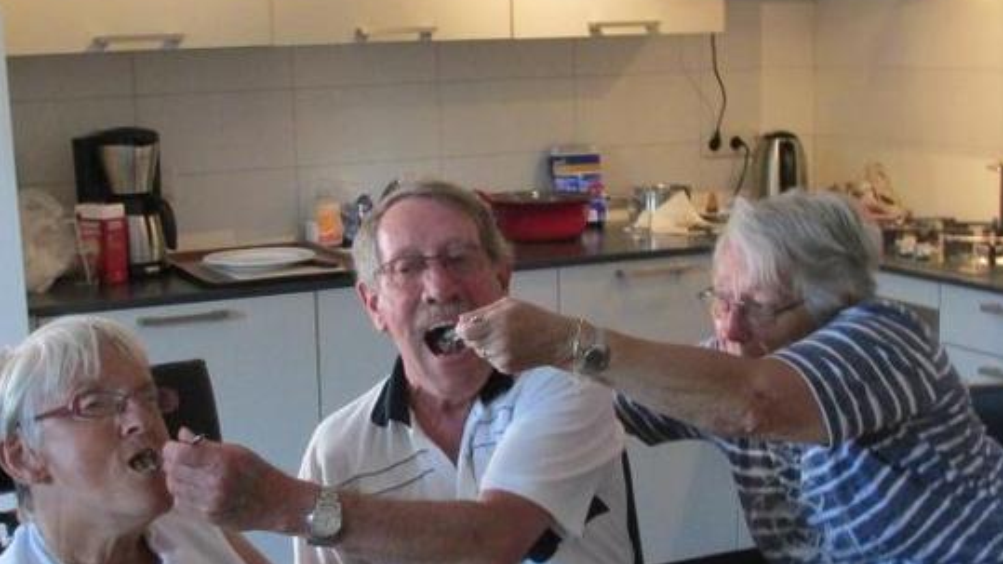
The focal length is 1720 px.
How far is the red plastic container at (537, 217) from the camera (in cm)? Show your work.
Edges: (492, 213), (589, 213)
Real span ≈ 25.7 cm
Span in pixels = 589 - 492 = 97 px
Distance = focal length · real span / span in pixels = 1720 · 25.7 / 97 = 455.7 cm
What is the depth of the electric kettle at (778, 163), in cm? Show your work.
Edges: (778, 129), (778, 194)
Real span ≈ 18.9 cm
Span in pixels = 194 - 129 = 65 px
Distance = focal length · real span / span in pixels = 1720 · 18.9 / 65 = 500.1 cm
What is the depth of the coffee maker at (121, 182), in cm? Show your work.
Edges: (111, 127), (139, 274)
Real span ≈ 36.1 cm
Span in pixels = √((139 - 111)² + (274 - 127)²) = 150 px
Distance = focal length · real span / span in pixels = 1720 · 36.1 / 150 = 413.9 cm
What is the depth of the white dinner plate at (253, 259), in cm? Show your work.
Edges: (202, 261), (316, 255)
Real span ≈ 27.6 cm
Span in pixels = √((316 - 202)² + (261 - 255)²) = 114 px
Distance = focal length · real span / span in pixels = 1720 · 27.6 / 114 = 416.4 cm
